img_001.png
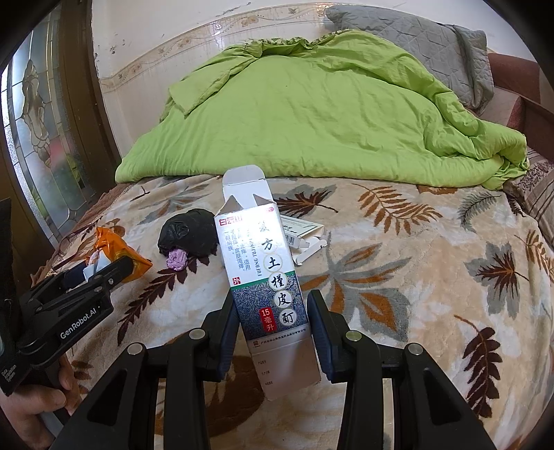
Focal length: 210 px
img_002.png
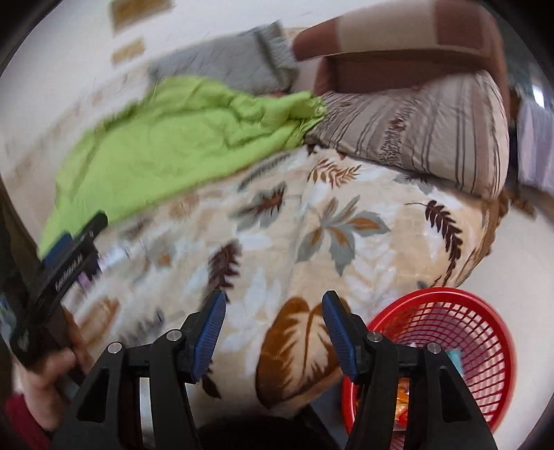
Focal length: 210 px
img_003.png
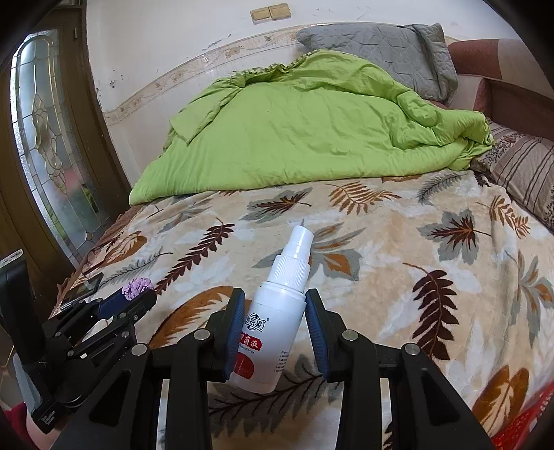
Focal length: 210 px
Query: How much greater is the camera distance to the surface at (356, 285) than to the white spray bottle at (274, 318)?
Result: approx. 13.6 cm
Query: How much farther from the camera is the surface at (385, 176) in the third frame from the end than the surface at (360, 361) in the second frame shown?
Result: 30.2 cm
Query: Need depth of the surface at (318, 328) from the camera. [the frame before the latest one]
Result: approx. 21.0 cm
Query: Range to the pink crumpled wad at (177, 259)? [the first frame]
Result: approx. 25.1 cm
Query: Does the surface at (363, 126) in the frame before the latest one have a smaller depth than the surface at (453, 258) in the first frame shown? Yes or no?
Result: no
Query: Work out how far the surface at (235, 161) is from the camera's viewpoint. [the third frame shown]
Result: approx. 56.5 cm
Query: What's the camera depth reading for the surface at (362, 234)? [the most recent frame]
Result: approx. 30.4 cm
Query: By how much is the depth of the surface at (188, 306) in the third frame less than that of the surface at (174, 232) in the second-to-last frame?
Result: 15.1 cm
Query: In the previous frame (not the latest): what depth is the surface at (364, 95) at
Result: approx. 56.1 cm
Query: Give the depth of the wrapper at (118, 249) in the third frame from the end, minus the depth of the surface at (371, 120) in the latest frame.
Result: -35.3 cm
